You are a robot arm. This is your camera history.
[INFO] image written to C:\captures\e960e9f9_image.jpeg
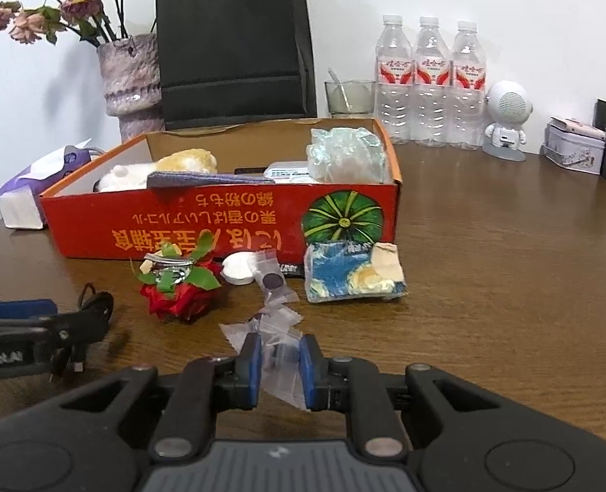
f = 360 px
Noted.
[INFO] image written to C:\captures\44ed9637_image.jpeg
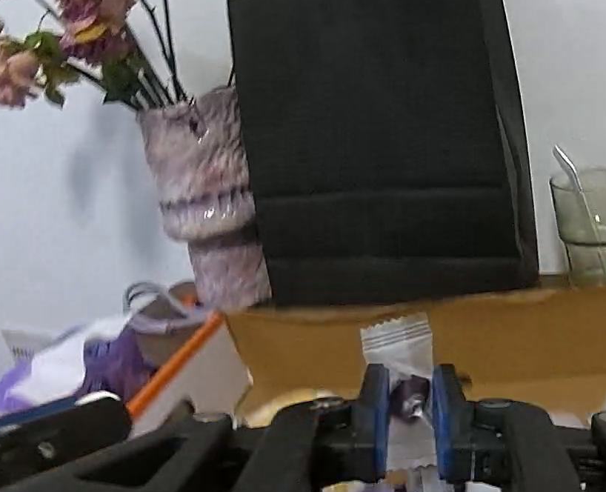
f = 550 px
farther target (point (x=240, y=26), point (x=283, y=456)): Point (x=240, y=26)
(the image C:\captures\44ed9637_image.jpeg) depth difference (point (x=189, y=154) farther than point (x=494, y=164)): 0.151 metres
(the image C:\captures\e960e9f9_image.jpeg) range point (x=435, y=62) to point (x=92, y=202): 0.525 metres
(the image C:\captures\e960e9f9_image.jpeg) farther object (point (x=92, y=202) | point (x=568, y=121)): Point (x=568, y=121)
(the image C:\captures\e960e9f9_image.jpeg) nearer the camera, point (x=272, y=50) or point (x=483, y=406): Point (x=483, y=406)
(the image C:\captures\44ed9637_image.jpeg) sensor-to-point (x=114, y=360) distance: 0.440 metres
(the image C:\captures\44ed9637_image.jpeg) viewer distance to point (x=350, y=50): 0.454 metres
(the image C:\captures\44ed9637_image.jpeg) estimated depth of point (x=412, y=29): 0.415 metres
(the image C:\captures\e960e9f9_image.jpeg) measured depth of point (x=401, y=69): 0.515 metres
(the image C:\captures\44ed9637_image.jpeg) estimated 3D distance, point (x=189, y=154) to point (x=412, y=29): 0.262 metres
